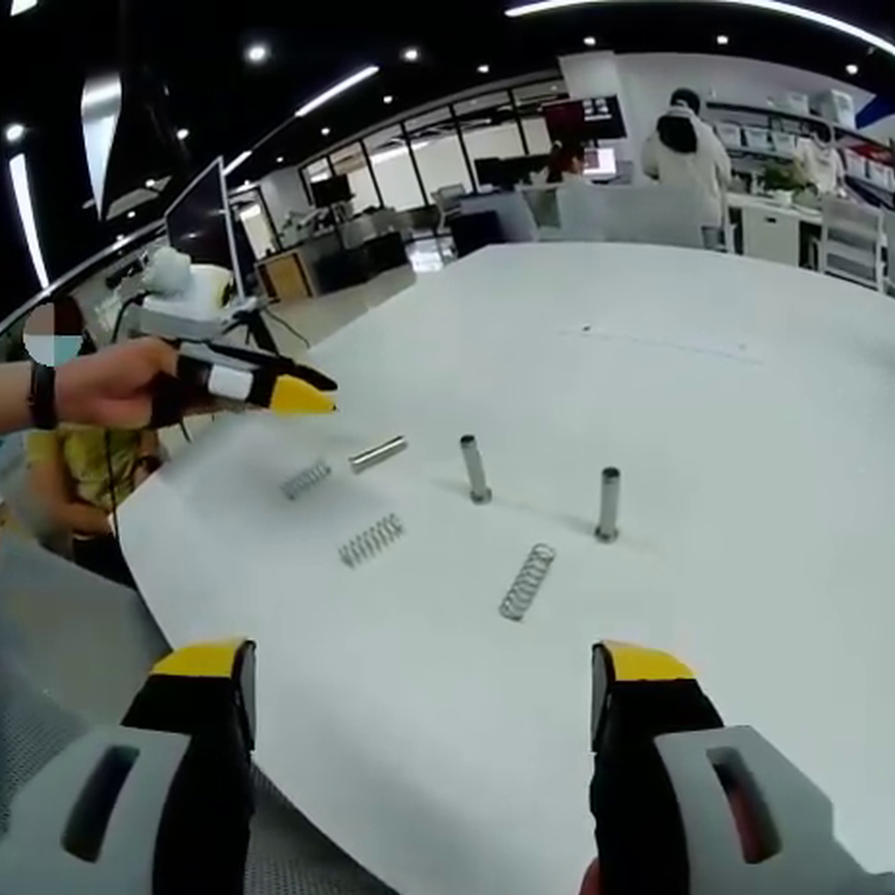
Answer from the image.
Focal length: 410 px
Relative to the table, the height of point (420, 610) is 0.0 cm.
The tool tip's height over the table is 10.3 cm.
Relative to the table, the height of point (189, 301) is 21.3 cm.
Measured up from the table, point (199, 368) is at 16.4 cm.
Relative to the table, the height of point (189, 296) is 21.6 cm.
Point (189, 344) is 18.1 cm above the table.
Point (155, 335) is 20.3 cm above the table.
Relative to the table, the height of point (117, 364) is 20.1 cm.
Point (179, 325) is 19.9 cm above the table.
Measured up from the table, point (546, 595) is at 0.0 cm.
